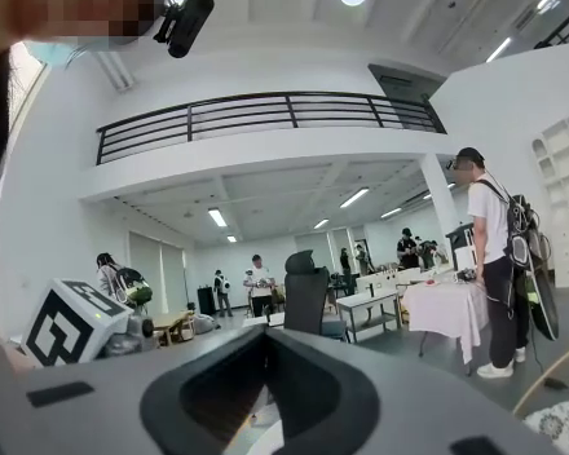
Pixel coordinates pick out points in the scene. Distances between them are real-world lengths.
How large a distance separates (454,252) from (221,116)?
3631mm

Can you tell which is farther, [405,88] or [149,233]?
[405,88]

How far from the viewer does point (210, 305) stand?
503.9cm

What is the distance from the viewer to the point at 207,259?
5.121 meters

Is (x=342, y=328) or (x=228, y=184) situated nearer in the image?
(x=342, y=328)

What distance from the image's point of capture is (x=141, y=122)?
7.842 feet

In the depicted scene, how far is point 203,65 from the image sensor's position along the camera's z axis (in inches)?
107.61

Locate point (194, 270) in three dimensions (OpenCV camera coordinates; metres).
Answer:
(-2.617, 1.261, 5.285)

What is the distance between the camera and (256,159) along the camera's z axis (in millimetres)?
2317

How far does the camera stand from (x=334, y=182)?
12.457ft

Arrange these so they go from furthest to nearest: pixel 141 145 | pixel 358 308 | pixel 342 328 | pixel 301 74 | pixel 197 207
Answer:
pixel 197 207 → pixel 301 74 → pixel 141 145 → pixel 358 308 → pixel 342 328

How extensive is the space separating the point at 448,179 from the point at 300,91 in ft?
13.309

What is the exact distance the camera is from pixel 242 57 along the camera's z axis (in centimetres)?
285.8

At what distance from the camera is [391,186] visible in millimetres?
4450

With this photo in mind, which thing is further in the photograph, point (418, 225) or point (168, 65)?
point (418, 225)

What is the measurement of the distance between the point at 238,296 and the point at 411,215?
5.385m

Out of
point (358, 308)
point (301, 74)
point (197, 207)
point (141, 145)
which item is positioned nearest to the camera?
point (358, 308)

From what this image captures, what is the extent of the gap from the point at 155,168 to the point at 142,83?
6.799 feet

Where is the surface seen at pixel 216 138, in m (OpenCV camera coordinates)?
(-0.852, -1.136, 2.293)

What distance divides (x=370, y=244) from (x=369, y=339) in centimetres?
323.4

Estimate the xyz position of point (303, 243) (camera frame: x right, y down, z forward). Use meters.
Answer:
(0.521, 0.448, 5.398)

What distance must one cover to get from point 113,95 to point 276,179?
3.460 m

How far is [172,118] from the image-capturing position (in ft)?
8.062
